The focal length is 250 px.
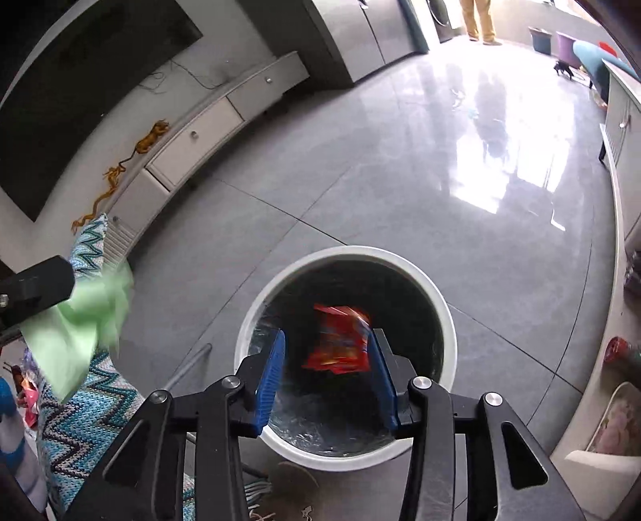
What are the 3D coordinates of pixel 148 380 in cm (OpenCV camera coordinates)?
(-66.3, 40.2, 68.4)

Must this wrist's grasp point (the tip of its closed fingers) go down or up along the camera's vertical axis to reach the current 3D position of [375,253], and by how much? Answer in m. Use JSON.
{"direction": "up", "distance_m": 0.057}

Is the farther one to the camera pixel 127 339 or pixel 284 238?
pixel 127 339

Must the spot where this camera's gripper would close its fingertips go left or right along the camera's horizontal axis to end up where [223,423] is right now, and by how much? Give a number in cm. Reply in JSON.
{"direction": "left", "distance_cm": 2.9}

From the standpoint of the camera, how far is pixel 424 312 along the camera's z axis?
23.4 centimetres

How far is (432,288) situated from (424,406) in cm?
17.2

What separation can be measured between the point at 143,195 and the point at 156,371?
0.912 meters

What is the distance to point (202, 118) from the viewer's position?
1.029m

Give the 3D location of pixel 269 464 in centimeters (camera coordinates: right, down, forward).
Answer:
(-12.1, 41.5, 40.5)

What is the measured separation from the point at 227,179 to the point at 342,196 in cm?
72.2

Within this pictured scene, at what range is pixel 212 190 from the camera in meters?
1.142

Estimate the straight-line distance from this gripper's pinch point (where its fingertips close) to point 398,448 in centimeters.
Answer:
13.2

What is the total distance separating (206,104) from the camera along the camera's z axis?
1004mm

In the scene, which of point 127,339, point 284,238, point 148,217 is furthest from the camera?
point 148,217

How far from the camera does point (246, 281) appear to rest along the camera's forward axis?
70.5cm

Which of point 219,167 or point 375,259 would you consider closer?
point 375,259

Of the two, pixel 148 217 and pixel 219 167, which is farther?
pixel 219 167

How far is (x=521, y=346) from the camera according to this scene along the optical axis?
13.71 inches

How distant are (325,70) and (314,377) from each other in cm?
164.2

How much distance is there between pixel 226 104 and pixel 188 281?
1.002 metres

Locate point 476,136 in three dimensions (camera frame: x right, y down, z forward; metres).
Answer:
(0.528, -0.480, 0.653)

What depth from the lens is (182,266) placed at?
91.1cm

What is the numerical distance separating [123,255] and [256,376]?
1492mm

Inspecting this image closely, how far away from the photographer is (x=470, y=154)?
0.623 m

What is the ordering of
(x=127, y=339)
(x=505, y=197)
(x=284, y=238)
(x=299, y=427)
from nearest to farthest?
(x=299, y=427)
(x=505, y=197)
(x=284, y=238)
(x=127, y=339)

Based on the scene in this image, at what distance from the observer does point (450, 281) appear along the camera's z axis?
0.475 metres

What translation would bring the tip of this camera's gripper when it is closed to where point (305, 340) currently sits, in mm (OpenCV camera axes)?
(-31, 65, 227)
